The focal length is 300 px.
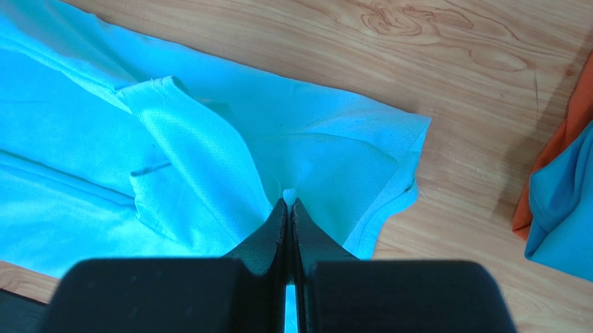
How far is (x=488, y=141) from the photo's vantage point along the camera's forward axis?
240 millimetres

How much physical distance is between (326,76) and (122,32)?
6.73 inches

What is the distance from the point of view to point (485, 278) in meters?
0.03

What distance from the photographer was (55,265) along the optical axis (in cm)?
30.3

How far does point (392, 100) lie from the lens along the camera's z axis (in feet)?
0.78

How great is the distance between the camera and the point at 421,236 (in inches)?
10.34

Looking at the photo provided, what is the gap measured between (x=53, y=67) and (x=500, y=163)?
14.96 inches

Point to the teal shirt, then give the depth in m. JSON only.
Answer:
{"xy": [564, 208], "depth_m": 0.198}

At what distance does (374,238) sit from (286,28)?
0.616ft

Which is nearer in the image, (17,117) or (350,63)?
(350,63)

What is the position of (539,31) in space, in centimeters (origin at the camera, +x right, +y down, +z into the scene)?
(18.3, -9.9, 21.9)

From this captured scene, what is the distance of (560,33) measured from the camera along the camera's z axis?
0.22 meters

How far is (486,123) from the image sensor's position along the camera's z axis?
0.24 metres

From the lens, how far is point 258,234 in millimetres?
95

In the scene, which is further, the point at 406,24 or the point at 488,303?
the point at 406,24

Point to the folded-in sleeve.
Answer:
[188, 138]

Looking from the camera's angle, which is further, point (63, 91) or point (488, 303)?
point (63, 91)

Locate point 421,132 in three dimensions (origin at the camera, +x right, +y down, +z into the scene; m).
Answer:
(0.099, -0.025, 0.229)

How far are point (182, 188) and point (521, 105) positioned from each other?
0.946ft
